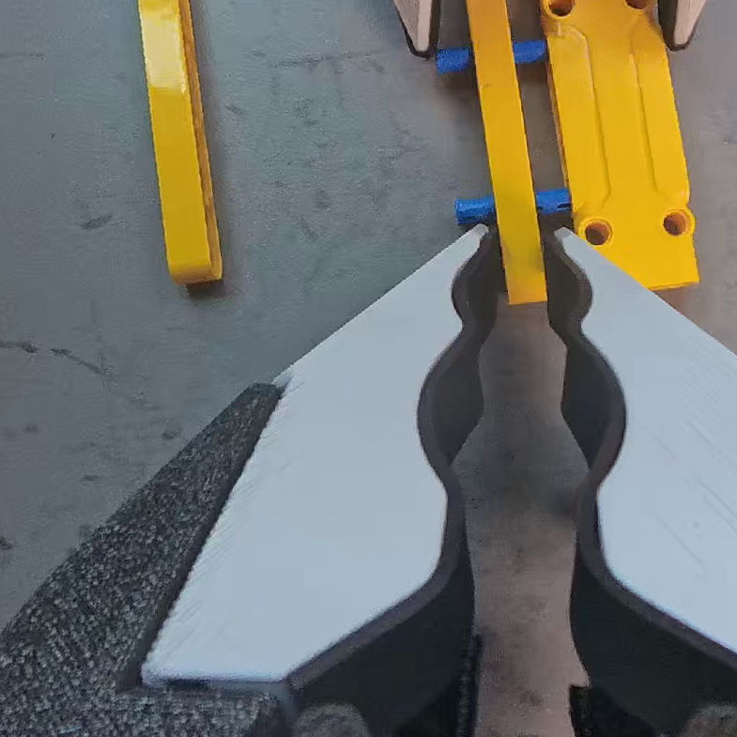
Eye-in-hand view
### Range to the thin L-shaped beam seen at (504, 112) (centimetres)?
That's 14.7 centimetres.

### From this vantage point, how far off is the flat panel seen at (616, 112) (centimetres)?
The camera is 14.2 centimetres from the flat panel seen at (616, 112).

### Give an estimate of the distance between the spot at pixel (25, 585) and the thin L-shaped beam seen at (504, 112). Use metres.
roughly 0.128 metres

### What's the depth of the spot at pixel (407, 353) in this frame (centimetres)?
Around 10.2 centimetres.

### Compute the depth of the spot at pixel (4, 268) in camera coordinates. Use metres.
The depth is 0.167 metres.

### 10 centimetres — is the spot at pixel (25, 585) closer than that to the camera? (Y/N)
N

